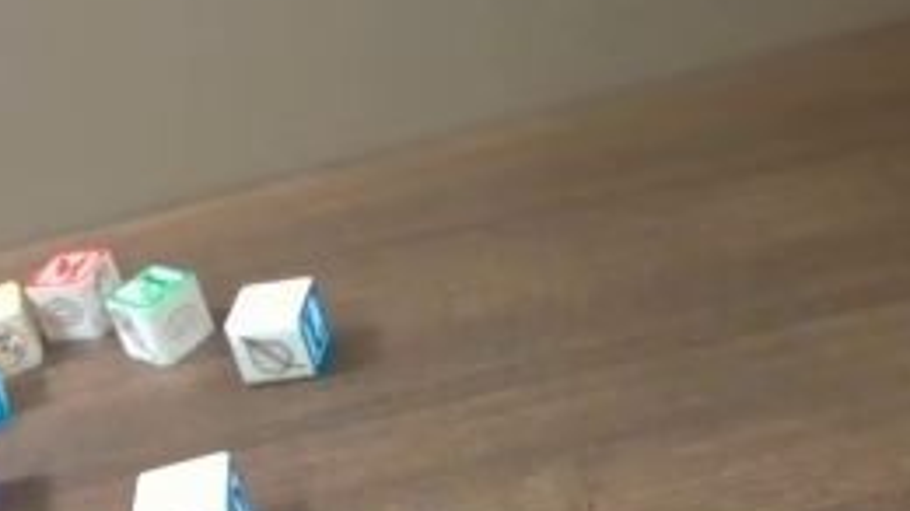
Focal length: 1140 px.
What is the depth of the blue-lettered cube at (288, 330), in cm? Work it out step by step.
True span ~ 3.8 cm
Opposite edges: (230, 339), (327, 324)
Apparent span = sqrt((327 - 230)**2 + (339 - 324)**2) = 98 px
Distance from the camera = focal length * true span / apparent span = 1140 * 3.8 / 98 = 44.2 cm
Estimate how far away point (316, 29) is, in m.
0.603
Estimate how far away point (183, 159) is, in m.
0.623
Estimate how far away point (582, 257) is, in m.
0.491
